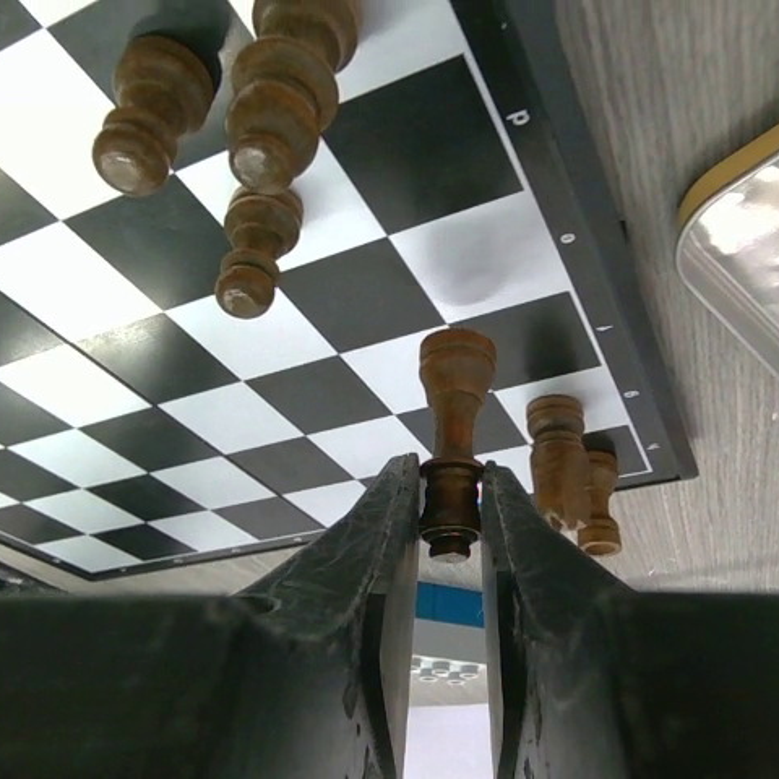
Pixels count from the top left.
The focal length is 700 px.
Within 3.6 centimeters, is the end effector aimed at the dark brown wooden chessman at <456, 349>? Yes
How far is the board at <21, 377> laterally from where the fingertips are? Answer in cm. Reply in plain English. For the board: 12.3 centimeters to the left.
Would moving the gripper 12 centimeters in its pointing direction leave it still before the board? No
Estimate how far from the lens the dark brown wooden chessman at <456, 349> is. Answer in cm. Reply in plain English. 15.2 centimeters or so.
